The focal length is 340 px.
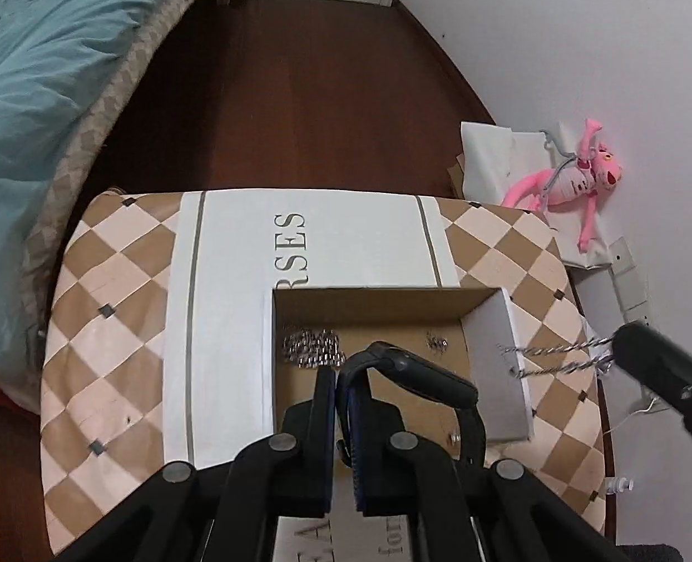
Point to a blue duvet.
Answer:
[3, 103]

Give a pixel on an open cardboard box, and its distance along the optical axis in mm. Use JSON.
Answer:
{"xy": [498, 353], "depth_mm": 250}

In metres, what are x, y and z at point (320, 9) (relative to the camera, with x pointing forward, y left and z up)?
(1.533, 0.139, 1.595)

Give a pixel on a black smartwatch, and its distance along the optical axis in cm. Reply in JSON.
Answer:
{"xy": [420, 381], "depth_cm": 10.8}

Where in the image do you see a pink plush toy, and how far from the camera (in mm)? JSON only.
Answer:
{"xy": [576, 180], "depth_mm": 684}

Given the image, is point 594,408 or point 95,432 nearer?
point 95,432

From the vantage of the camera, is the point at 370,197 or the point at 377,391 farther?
the point at 370,197

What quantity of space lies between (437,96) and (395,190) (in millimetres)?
643

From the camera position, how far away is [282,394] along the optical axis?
0.830ft

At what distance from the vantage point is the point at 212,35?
123.9 cm

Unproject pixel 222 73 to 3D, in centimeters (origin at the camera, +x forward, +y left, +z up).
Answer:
(109.8, 47.6, 81.6)

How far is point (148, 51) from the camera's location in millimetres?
491

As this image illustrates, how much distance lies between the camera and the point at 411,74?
4.288 feet

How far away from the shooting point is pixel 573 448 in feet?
0.886

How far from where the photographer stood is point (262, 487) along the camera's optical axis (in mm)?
62

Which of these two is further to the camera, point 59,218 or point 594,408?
point 59,218

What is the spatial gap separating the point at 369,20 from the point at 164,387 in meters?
2.082

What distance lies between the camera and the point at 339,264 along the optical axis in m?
0.313

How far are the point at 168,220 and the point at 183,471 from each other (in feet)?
0.960

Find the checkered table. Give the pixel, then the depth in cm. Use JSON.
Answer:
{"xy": [114, 297], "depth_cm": 25.9}

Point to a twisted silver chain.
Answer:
(560,368)

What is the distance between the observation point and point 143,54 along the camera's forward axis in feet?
1.575

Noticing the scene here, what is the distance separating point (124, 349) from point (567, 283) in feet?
1.569
